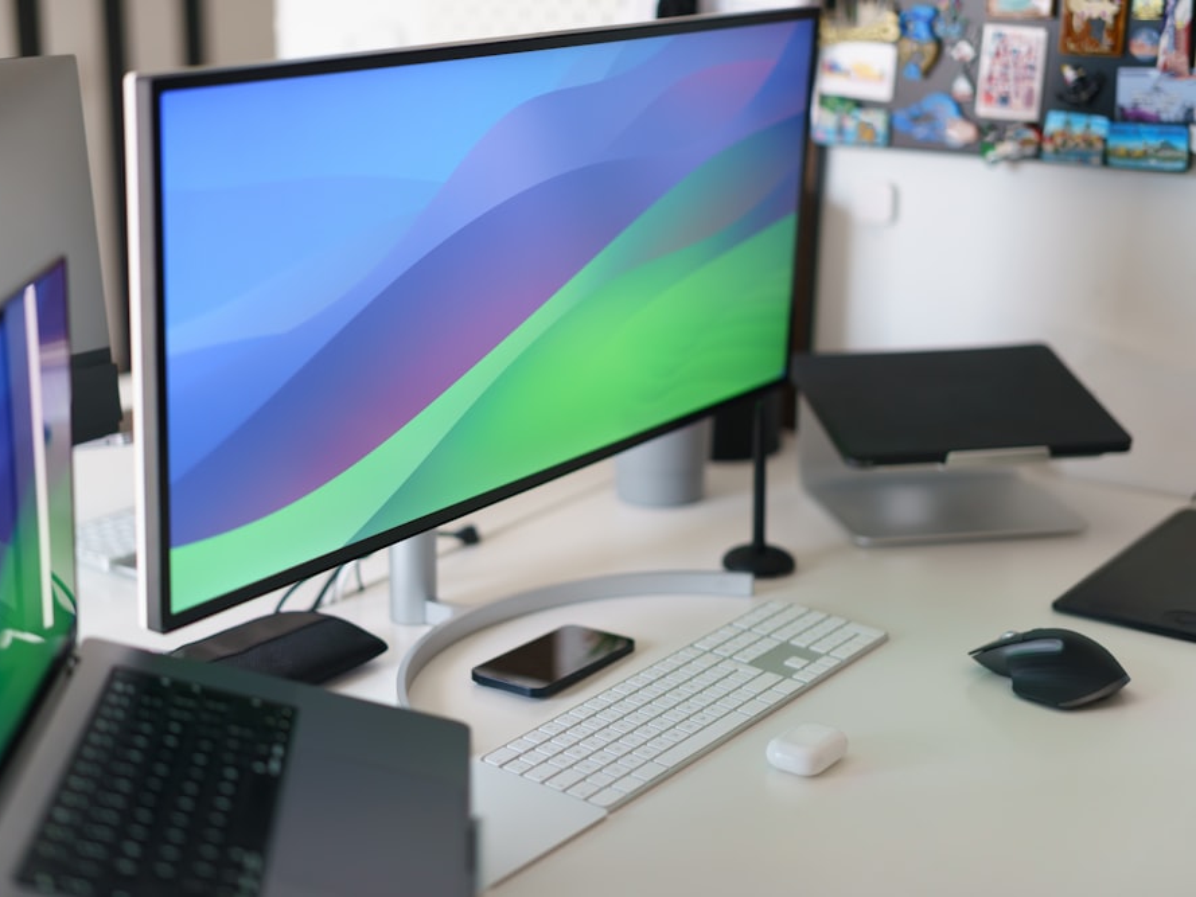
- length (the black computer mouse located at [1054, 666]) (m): 0.12
